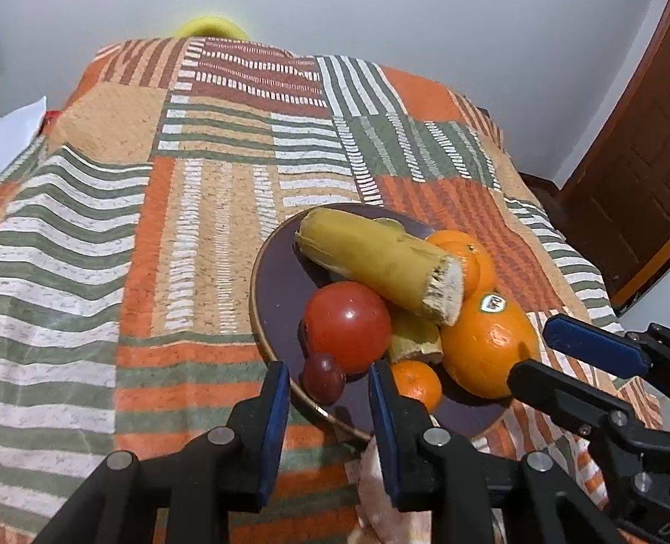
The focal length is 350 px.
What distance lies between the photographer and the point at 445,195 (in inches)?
13.67

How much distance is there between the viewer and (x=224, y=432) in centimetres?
7.7

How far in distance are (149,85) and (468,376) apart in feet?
1.353

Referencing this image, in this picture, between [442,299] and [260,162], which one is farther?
[260,162]

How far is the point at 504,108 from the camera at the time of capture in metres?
1.433

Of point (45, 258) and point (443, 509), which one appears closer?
point (443, 509)

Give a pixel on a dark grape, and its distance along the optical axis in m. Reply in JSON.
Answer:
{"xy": [324, 377], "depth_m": 0.149}

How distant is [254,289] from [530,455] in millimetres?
159

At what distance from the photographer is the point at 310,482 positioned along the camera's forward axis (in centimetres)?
14.9

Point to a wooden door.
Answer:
(667,148)

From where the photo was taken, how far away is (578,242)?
166.7 centimetres

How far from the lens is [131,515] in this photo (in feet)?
0.158

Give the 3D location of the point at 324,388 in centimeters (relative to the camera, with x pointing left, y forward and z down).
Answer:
(0.5, 15.0, 5.2)

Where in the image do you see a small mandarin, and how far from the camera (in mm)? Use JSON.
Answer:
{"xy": [418, 383], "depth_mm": 165}

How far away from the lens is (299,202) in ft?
0.965

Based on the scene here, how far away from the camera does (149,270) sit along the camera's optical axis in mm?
192

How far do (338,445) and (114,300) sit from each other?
0.497 ft

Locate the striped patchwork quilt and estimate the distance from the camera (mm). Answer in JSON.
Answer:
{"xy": [107, 271], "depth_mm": 187}

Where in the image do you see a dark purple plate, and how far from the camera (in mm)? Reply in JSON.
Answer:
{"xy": [281, 282], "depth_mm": 204}

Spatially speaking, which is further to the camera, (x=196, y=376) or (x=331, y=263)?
(x=331, y=263)

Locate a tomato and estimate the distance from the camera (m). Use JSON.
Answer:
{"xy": [346, 327], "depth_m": 0.165}

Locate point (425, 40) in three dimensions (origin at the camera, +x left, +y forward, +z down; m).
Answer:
(-0.354, 1.100, -0.913)

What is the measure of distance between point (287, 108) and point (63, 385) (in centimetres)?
37.3
